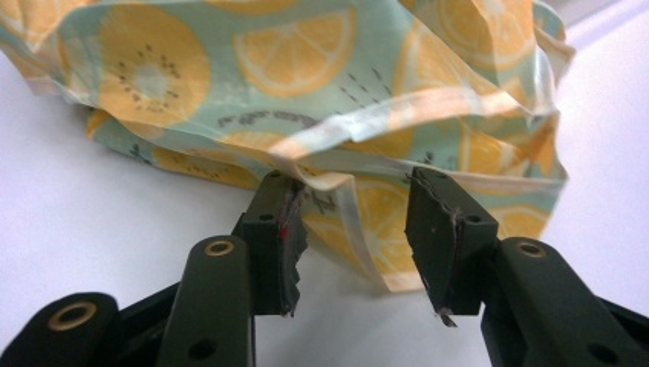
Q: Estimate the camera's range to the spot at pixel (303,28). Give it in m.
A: approximately 0.11 meters
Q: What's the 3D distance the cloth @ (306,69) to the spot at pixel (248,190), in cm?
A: approximately 7 centimeters
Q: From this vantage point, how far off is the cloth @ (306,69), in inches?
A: approximately 4 inches
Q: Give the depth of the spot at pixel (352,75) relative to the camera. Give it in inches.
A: approximately 4 inches
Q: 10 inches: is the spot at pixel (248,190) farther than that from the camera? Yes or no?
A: no
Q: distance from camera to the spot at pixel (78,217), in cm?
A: approximately 14 centimeters
